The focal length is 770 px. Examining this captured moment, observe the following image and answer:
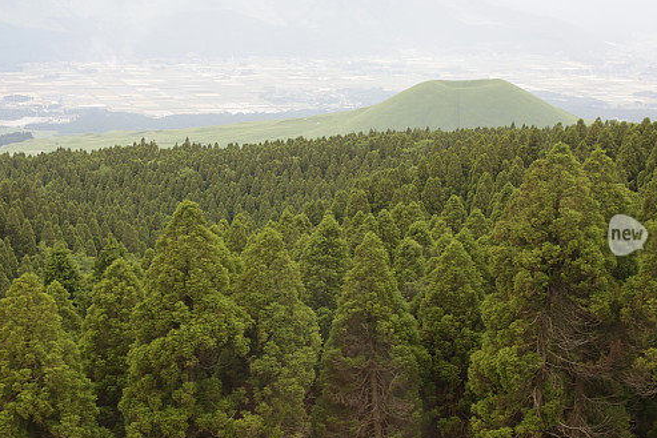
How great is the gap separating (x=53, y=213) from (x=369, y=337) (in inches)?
2073

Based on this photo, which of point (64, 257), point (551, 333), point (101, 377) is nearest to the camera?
point (551, 333)

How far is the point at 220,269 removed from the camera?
73.5ft

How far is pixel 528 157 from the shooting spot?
61.1 metres

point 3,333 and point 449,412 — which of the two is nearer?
point 3,333

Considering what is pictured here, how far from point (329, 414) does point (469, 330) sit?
522 centimetres

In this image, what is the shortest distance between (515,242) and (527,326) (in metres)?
2.31

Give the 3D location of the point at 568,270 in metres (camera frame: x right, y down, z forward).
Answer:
(6.42, 1.39, 20.39)

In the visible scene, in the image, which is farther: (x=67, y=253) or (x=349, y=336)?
(x=67, y=253)

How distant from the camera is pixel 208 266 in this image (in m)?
22.2

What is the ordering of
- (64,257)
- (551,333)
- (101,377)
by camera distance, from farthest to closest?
(64,257) → (101,377) → (551,333)

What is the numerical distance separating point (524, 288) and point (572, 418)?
196 inches

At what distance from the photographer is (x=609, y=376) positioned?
21.9 metres

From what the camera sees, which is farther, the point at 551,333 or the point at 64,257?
the point at 64,257

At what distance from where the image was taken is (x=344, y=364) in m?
23.6

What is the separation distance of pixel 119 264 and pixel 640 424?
18552 millimetres

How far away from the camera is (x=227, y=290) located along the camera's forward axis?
23315mm

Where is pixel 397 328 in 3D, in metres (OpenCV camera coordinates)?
(2.19, 3.45, 24.26)

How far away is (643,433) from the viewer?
86.8 feet

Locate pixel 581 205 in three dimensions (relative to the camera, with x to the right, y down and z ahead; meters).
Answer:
(6.88, -0.36, 20.71)

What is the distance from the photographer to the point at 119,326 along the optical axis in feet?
82.9

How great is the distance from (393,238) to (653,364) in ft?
59.8

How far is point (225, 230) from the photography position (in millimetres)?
36971
